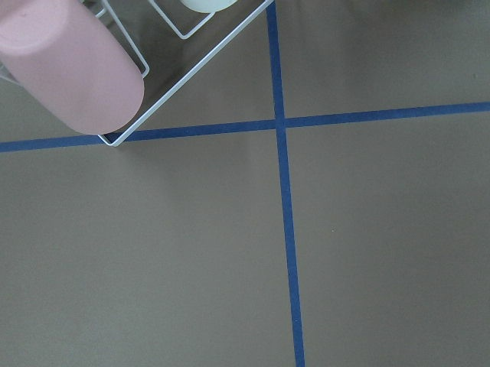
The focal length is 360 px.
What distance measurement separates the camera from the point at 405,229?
369 millimetres

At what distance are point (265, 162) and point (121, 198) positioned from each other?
0.497 feet

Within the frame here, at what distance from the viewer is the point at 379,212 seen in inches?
14.48

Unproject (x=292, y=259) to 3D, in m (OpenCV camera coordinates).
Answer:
(0.048, 0.076, 0.368)

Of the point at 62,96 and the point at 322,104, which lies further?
the point at 322,104

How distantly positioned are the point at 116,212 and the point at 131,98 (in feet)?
0.429

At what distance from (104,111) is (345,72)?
0.235m

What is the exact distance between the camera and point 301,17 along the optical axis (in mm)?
361

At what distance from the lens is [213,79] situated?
36.1 cm

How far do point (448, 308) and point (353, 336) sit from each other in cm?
10.5

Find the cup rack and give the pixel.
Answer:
(192, 70)

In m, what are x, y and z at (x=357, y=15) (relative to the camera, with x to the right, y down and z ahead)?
(0.114, -0.174, 0.361)

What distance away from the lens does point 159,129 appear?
36.2 centimetres

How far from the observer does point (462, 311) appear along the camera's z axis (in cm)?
37.2

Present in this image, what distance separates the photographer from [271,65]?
362mm

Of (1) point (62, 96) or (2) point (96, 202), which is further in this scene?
(2) point (96, 202)

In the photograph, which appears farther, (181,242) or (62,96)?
(181,242)

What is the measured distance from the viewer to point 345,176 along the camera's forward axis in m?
0.366
